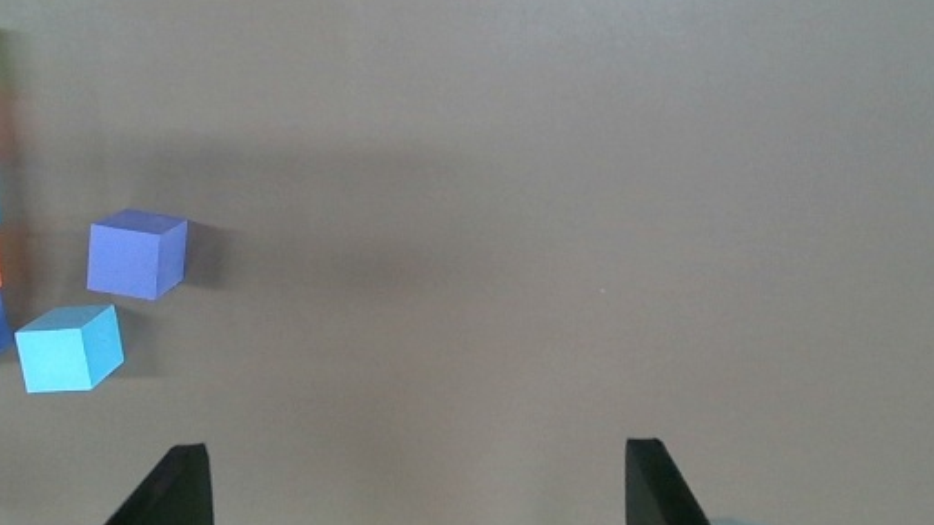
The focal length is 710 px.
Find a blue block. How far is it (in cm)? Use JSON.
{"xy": [137, 247], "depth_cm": 59.8}
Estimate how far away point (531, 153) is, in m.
0.634
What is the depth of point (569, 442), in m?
0.691
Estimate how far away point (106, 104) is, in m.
0.634
